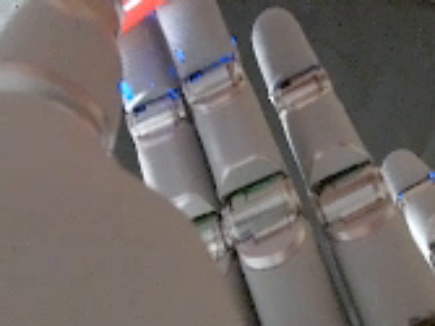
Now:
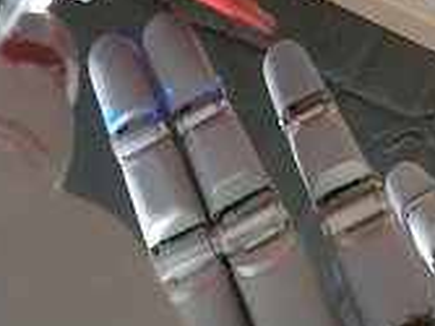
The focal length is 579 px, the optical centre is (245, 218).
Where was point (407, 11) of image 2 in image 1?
out of view
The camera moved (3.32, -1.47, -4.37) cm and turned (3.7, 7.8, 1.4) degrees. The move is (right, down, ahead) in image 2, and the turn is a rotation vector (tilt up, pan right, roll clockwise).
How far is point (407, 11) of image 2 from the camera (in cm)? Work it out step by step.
Same point in image 1: out of view, so can't triangulate
Depth by eye: about 52.0 cm
